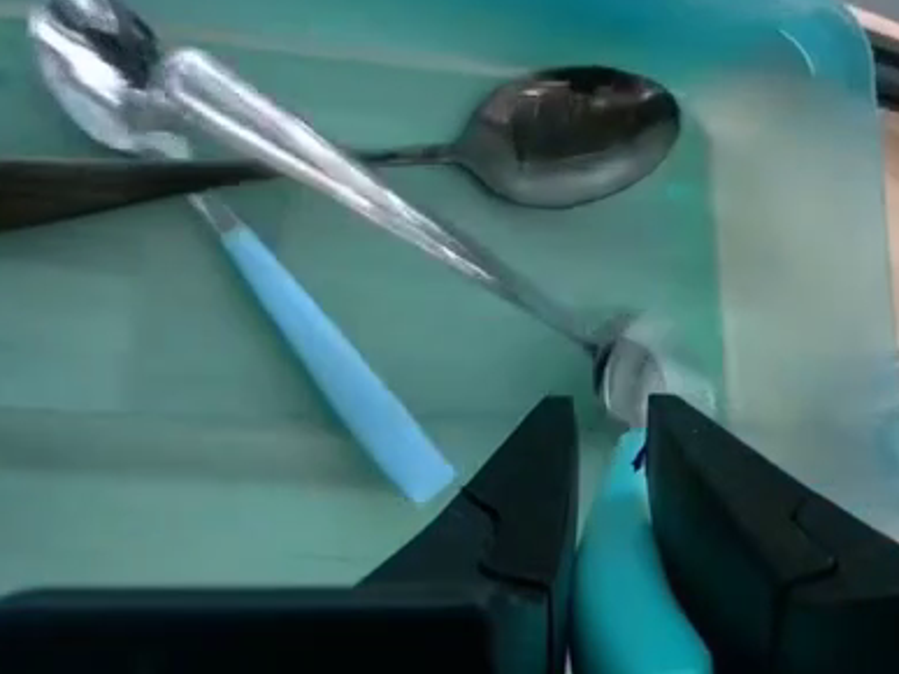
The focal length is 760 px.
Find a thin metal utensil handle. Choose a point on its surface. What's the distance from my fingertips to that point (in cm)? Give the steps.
Where the fingertips would meet: pixel (613, 427), depth: about 11.0 cm
Thin metal utensil handle: pixel (207, 98), depth: about 19.4 cm
Ahead = object depth - fingertip depth = 19.4 - 11.0 = 8.4 cm
Right of the fingertips: about -9.7 cm
Down from the fingertips: about -7.0 cm
Straight-line distance = sqrt(ahead^2 + right^2 + down^2) = sqrt(8.4^2 + (-9.7)^2 + (-7.0)^2) = 14.6 cm
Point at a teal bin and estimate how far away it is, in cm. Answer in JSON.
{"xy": [68, 431], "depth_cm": 18.2}
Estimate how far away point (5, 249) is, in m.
0.180
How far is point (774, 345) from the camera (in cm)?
27.4
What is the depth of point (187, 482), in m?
0.191
